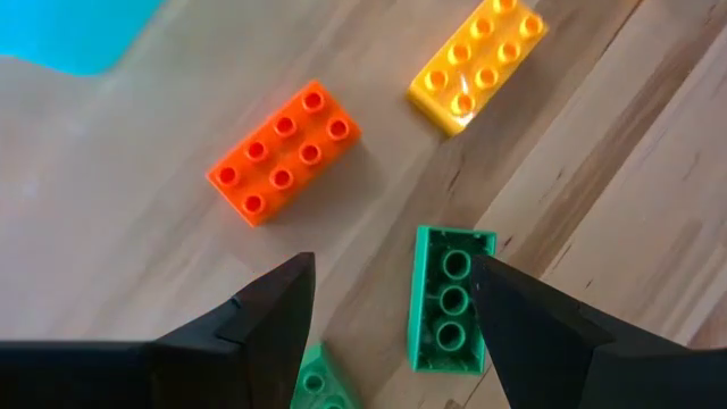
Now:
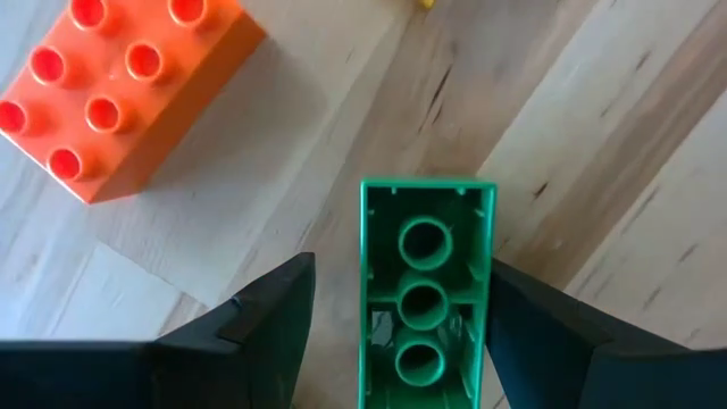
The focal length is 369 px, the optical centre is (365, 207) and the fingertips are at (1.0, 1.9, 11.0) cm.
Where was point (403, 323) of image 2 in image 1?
[443, 311]
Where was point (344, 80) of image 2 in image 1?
[401, 171]
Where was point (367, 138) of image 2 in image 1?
[411, 204]
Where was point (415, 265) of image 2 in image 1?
[451, 276]
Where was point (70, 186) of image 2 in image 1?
[249, 216]
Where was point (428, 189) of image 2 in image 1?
[460, 233]
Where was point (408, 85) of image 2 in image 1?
[437, 177]
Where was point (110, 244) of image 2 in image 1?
[238, 255]
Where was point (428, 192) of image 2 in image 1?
[460, 235]
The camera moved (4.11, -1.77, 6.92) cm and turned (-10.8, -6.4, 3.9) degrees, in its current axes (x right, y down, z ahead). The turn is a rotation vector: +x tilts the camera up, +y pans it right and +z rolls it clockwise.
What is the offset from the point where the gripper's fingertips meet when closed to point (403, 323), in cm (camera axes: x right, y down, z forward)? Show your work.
Same point in image 1: (443, 311)
Lens distortion: small
With the camera's turn undone = (443, 311) rotated by (10.8, 6.4, -3.9) degrees = (489, 234)
Disparity in y = 234 − 323 = -89 px
Pixels from centre = 234 − 207 = 27 px
Depth = (focal length × move down − pixels from centre × move ahead) ÷ disparity = (369 × (-1.77) − 27 × 6.92) ÷ (-89) = (-653.13 − 186.84) ÷ (-89) = -839.97 ÷ (-89) = 9.4 cm
Right of the camera = (x − centre x) × depth ÷ focal length = (403 − 365) × 9.4 ÷ 369 = 1.0 cm
Down from the camera = (y − centre y) × depth ÷ focal length = (323 − 207) × 9.4 ÷ 369 = 3.0 cm
From the fingertips = (right, down, depth) − fingertips = (1.0, 3.0, 9.4) − (1.0, 1.9, 11.0) = (0.0, 1.1, -1.6) cm
Is that point where the fingertips would close? yes
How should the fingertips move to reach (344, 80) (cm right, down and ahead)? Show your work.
Same point in image 1: (401, 171)
Lens distortion: small
With the camera's turn undone = (401, 171) rotated by (10.8, 6.4, -3.9) degrees = (440, 93)
Disparity in x = 440 − 344 = 96 px
Pixels from centre = 440 − 365 = 75 px
Depth = (focal length × move right − pixels from centre × move ahead) ÷ disparity = (369 × 4.11 − 75 × 6.92) ÷ 96 = (1516.59 − 519) ÷ 96 = 997.59 ÷ 96 = 10.4 cm
Right of the camera = (x − centre x) × depth ÷ focal length = (344 − 365) × 10.4 ÷ 369 = -0.6 cm
Down from the camera = (y − centre y) × depth ÷ focal length = (80 − 207) × 10.4 ÷ 369 = -3.6 cm
From the fingertips = (right, down, depth) − fingertips = (-0.6, -3.6, 10.4) − (1.0, 1.9, 11.0) = (-1.6, -5.5, -0.6) cm
Is that point where the fingertips would close? no
